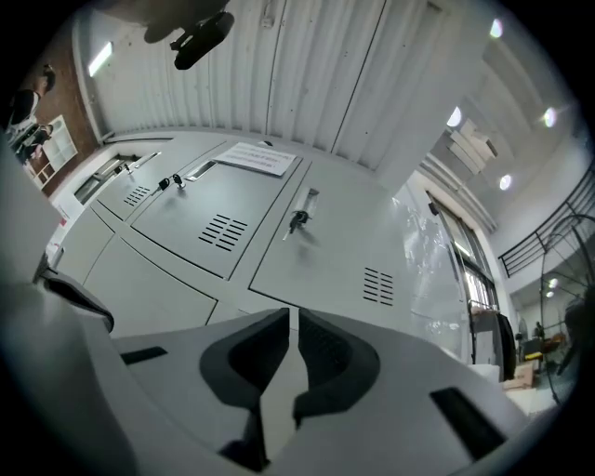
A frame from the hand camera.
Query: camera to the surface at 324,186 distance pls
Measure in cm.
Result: 34.8
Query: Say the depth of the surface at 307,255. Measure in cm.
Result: 23.2
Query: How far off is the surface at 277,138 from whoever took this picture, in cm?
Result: 125.7
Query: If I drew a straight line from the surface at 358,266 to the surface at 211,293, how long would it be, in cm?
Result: 24.1
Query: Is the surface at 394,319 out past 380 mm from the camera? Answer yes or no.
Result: No.
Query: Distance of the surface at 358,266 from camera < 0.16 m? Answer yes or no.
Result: No.
